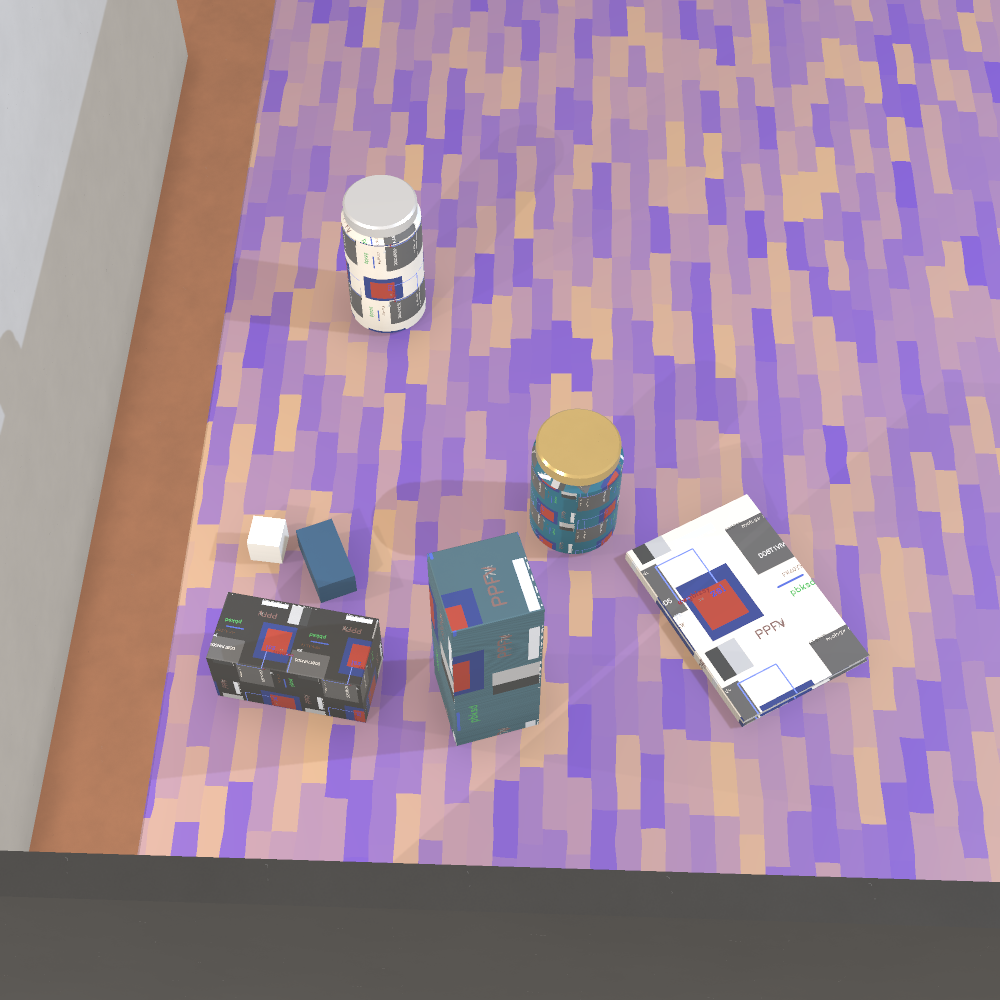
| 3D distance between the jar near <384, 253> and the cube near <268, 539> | 0.29 m. |
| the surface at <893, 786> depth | 1.33 m. |
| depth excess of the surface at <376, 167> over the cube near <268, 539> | 0.29 m. |
